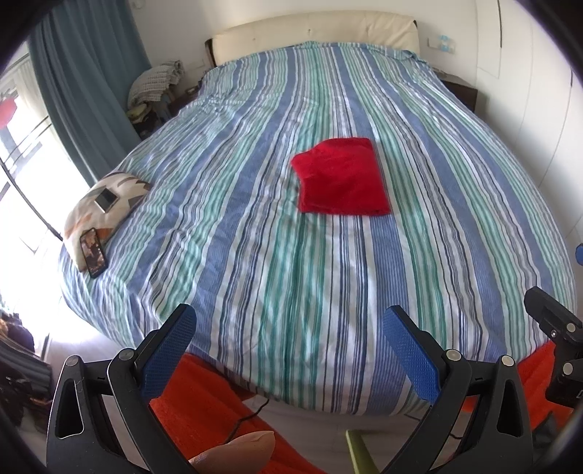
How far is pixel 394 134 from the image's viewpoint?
1.822 ft

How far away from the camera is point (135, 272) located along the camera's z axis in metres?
0.434

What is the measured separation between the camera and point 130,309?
0.391 metres

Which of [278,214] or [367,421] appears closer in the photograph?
[278,214]

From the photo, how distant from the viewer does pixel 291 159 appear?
56.9 centimetres

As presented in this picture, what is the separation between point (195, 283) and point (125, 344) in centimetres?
27.8

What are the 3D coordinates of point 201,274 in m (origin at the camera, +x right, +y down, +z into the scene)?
(-0.167, 0.061, 0.405)

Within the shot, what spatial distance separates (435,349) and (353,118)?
0.778 m

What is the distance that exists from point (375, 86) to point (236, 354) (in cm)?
124.8

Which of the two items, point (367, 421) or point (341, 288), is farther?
point (367, 421)

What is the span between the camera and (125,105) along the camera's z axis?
1.442 meters

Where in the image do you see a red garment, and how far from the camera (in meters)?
(343, 177), 0.436 meters

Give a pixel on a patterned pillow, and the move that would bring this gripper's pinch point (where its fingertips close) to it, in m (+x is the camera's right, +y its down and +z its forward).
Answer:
(106, 198), offset (-0.647, -0.190, 0.461)

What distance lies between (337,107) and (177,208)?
709mm

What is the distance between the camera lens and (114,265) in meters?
0.464

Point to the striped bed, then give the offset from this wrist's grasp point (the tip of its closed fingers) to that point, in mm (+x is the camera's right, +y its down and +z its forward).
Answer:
[277, 262], offset (-20, 0, 263)

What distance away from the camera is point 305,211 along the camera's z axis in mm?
446

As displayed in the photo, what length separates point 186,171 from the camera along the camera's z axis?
0.645 metres

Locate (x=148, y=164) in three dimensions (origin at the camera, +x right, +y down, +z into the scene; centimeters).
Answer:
(-58.7, -32.5, 76.7)

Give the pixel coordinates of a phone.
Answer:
(94, 252)

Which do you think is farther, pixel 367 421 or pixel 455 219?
pixel 367 421

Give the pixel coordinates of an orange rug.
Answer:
(204, 412)
